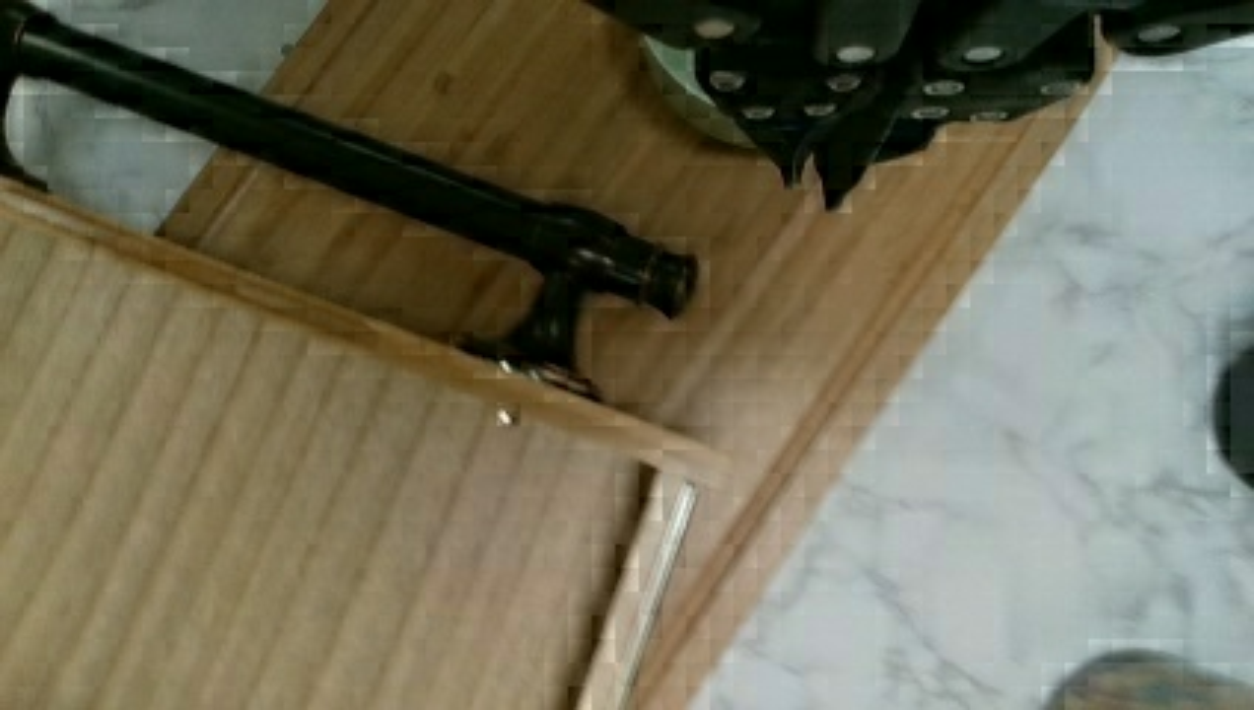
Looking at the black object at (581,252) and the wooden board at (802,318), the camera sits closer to the black object.
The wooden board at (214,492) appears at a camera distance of 367 mm.
